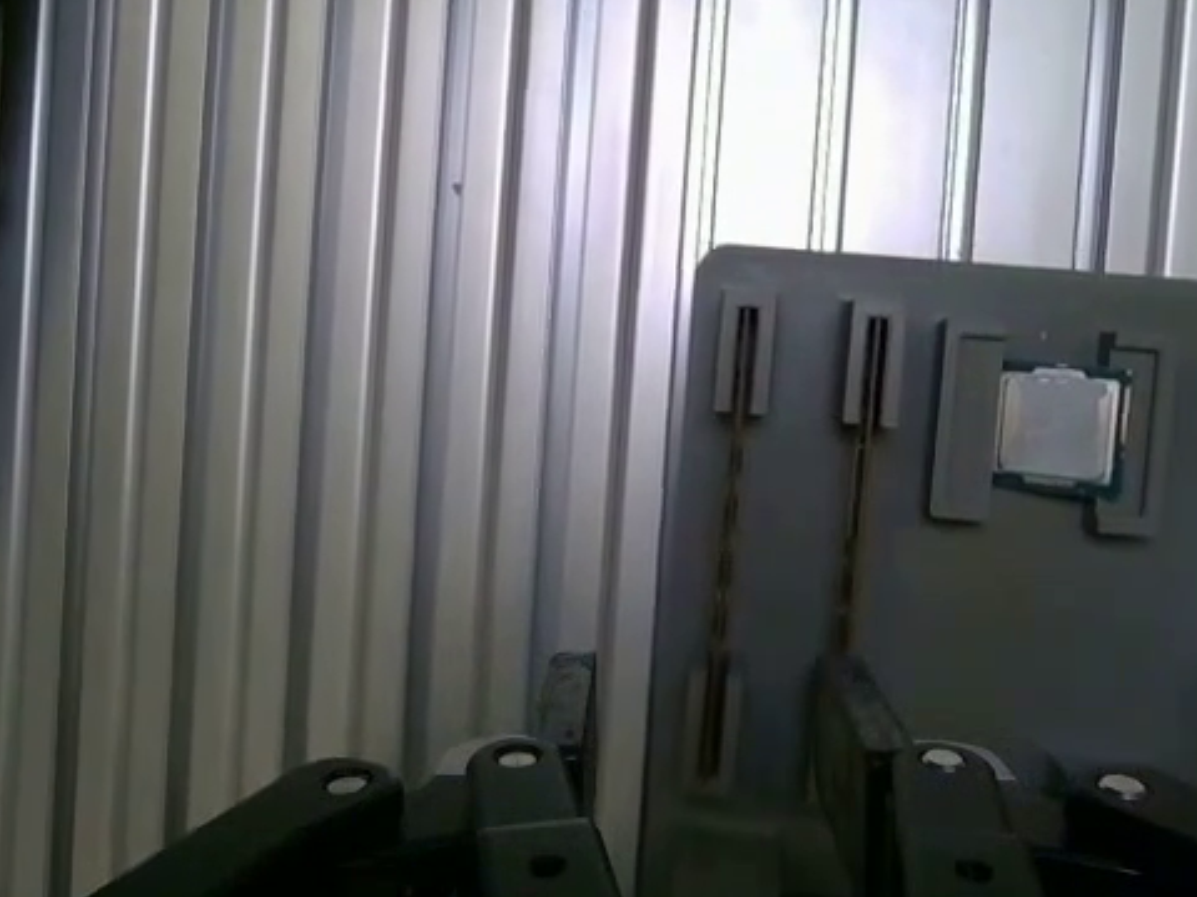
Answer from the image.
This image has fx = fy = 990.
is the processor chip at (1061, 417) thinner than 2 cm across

no

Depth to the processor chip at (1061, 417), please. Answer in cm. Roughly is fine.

28 cm

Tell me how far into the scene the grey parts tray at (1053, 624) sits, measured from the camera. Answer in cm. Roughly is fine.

29 cm

